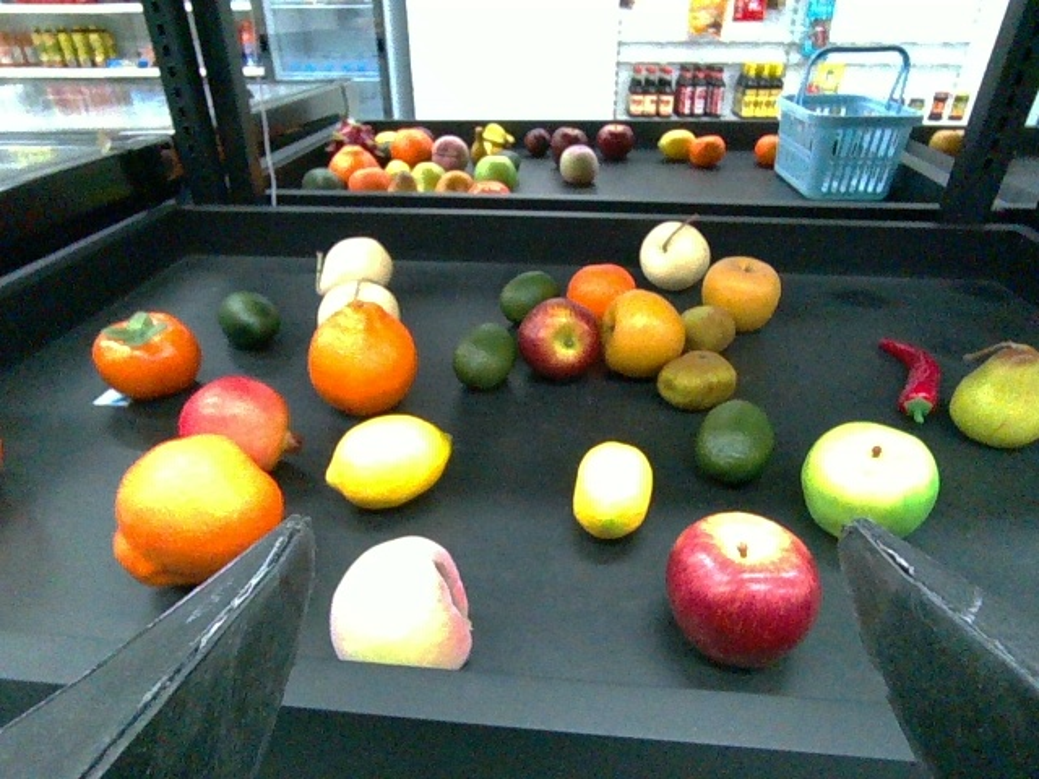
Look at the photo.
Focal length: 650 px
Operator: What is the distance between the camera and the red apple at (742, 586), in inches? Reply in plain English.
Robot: The red apple at (742, 586) has a depth from the camera of 13.3 in.
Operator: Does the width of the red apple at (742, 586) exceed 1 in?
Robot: Yes
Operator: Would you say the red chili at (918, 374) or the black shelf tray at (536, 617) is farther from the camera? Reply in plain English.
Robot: Between the red chili at (918, 374) and the black shelf tray at (536, 617), the more distant from the lens is the red chili.
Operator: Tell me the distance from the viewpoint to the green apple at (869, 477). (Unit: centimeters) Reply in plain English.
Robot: In camera coordinates, the green apple at (869, 477) has a depth of 43.0 cm.
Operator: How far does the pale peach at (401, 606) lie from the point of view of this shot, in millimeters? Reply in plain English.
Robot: Measured from the camera, the pale peach at (401, 606) is 335 mm away.
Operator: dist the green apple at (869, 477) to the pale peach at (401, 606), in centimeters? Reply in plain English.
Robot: The segment joining the green apple at (869, 477) and the pale peach at (401, 606) has a length of 31.5 cm.
